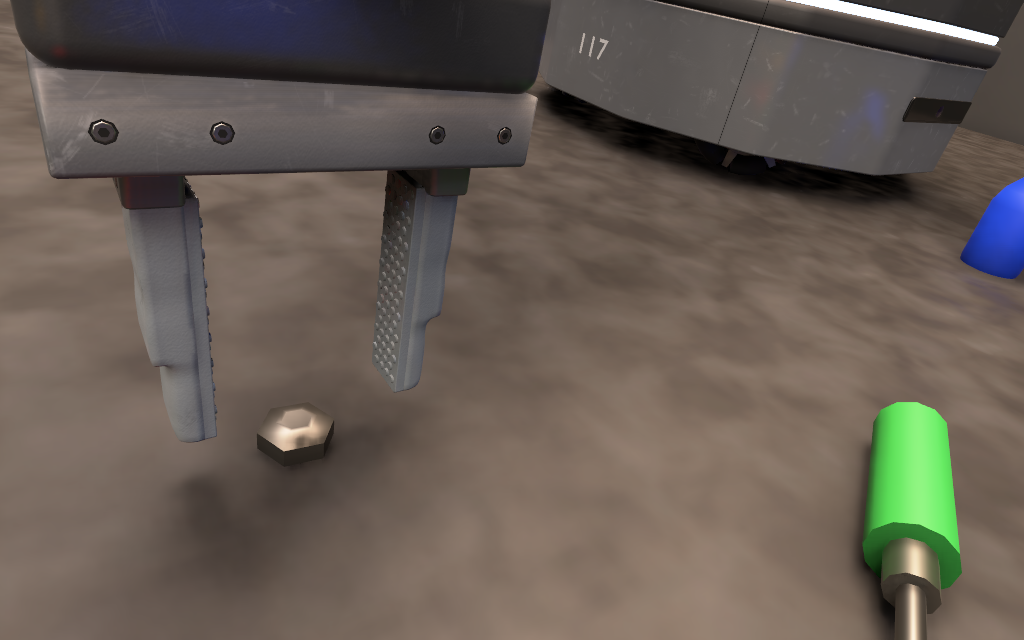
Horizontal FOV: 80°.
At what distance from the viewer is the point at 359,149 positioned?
0.478ft

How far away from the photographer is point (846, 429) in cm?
28.6

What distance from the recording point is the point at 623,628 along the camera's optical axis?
17.8 centimetres

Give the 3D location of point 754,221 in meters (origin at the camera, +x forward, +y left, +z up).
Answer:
(0.537, -0.212, 0.086)

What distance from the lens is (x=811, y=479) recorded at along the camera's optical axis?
0.251 metres

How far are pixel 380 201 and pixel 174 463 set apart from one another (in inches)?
10.10

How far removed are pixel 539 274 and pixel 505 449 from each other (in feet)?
0.513

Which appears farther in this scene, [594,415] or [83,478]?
[594,415]

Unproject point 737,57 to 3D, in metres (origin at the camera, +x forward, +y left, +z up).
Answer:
(0.581, -0.213, 0.248)

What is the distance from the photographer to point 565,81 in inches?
27.99

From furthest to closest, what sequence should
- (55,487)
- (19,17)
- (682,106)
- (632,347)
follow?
(682,106) > (632,347) > (55,487) > (19,17)

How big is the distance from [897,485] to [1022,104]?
1.649 m

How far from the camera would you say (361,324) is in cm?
28.8

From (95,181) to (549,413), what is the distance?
0.311 meters

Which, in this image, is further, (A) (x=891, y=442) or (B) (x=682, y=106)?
(B) (x=682, y=106)

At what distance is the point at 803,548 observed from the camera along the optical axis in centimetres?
21.7

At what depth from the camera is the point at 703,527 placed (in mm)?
217

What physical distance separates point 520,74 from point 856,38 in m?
0.538

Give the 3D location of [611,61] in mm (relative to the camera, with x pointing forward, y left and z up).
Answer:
(649, -105, 272)

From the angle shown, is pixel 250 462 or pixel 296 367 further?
pixel 296 367

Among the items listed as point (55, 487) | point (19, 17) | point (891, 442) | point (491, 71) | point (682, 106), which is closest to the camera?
point (19, 17)

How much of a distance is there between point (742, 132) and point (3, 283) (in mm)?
585

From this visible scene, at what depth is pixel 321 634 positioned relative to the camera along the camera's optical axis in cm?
16.1
